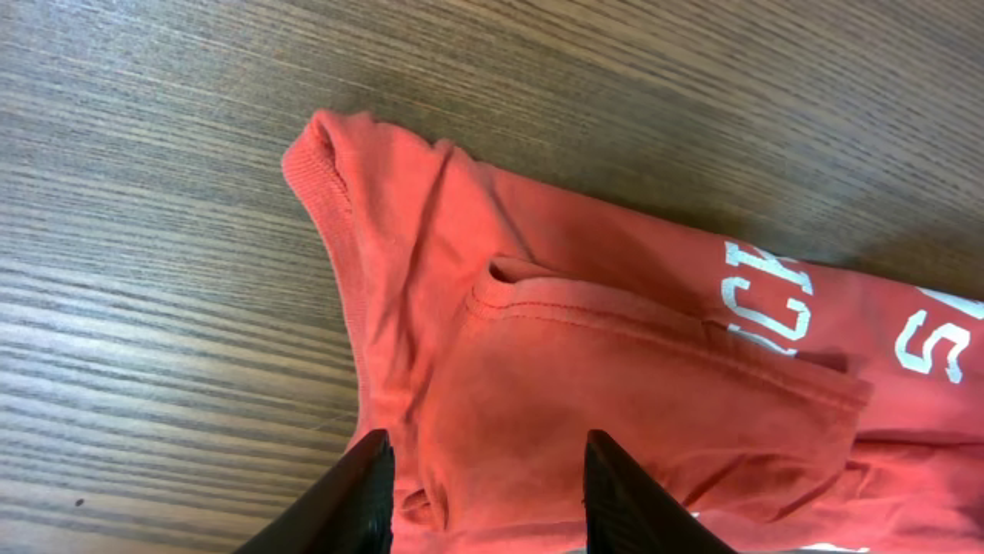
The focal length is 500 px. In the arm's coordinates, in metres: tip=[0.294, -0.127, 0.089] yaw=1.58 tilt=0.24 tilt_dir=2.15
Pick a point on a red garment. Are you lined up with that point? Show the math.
Red garment: at (545, 307)
Where the gripper would land: (441, 297)
Error right in the image ≈ 0.034 m
Error up in the image ≈ -0.001 m
Image right, in the arm's axes = (cos(yaw), sin(yaw)) = (cos(1.58), sin(1.58)) = (-0.009, 1.000)
Image up, in the arm's axes = (-sin(yaw), cos(yaw)) = (-1.000, -0.009)
Move = error right * image right + error up * image up = 0.034 * (-0.009, 1.000) + (-0.001) * (-1.000, -0.009) = (0.001, 0.034) m
New position = tip + move = (0.294, -0.127) + (0.001, 0.034) = (0.295, -0.093) m
Distance to move = sqrt(0.001^2 + 0.034^2) = 0.034 m
Lined up (within 0.02 m)? 0.034 >= 0.02, so no
